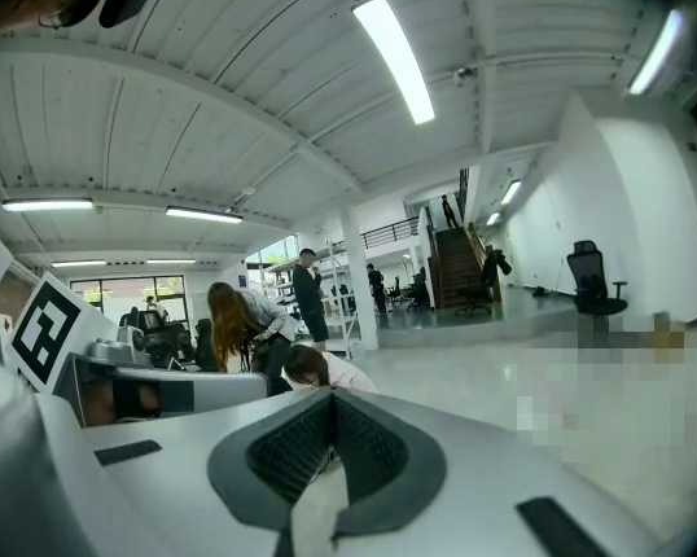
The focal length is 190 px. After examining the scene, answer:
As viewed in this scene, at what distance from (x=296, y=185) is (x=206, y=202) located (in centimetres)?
147.1

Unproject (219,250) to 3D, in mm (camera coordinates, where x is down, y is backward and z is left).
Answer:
(-749, -4301, 3207)

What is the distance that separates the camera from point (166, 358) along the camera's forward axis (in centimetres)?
96.5

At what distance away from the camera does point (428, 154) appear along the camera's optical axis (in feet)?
8.526

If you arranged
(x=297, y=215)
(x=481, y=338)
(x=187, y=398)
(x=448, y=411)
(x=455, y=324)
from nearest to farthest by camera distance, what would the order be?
(x=187, y=398) → (x=448, y=411) → (x=481, y=338) → (x=455, y=324) → (x=297, y=215)

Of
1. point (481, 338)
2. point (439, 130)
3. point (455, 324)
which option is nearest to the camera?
point (439, 130)

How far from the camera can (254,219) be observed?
3.402m

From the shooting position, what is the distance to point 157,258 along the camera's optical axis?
3501 millimetres

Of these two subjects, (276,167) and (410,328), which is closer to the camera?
(276,167)

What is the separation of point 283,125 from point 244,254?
384.2 centimetres

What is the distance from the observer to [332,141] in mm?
2131

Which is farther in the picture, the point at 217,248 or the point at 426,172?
the point at 217,248

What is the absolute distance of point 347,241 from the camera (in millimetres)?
3387

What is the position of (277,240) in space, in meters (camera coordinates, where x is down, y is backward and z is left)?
(-0.913, -4.366, 1.637)

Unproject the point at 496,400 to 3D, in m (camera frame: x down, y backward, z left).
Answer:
(0.913, -1.152, -1.169)

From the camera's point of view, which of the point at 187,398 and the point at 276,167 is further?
the point at 276,167

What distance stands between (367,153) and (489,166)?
6.551 ft

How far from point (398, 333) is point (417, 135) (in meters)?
2.888

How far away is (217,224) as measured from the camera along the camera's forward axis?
3.403 m

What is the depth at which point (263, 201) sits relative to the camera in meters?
3.093

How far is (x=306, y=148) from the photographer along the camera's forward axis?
1.959 metres

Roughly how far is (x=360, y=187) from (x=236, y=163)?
1.901 metres

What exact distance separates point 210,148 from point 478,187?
4349mm
